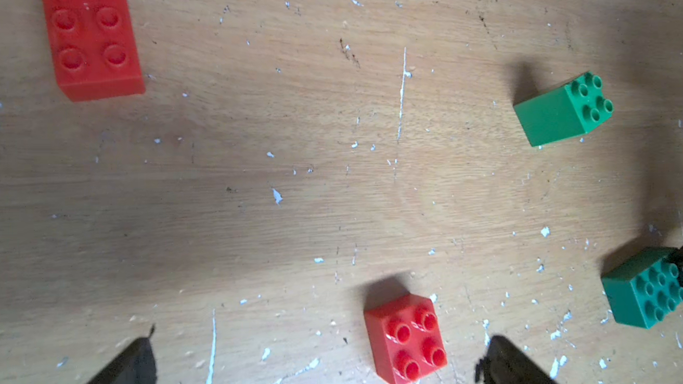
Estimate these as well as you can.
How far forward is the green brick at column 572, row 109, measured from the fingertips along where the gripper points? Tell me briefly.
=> Looks like 14.9 cm.
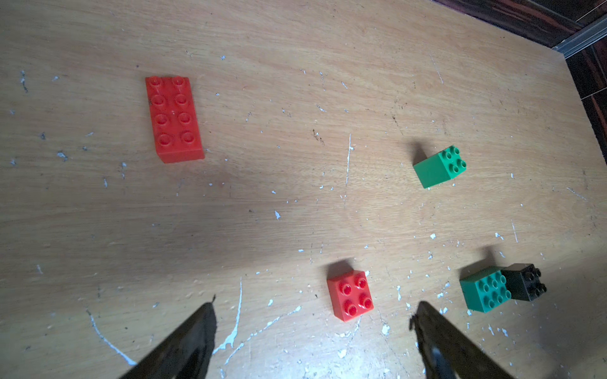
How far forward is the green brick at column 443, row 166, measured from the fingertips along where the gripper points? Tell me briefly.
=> Looks like 16.7 cm.
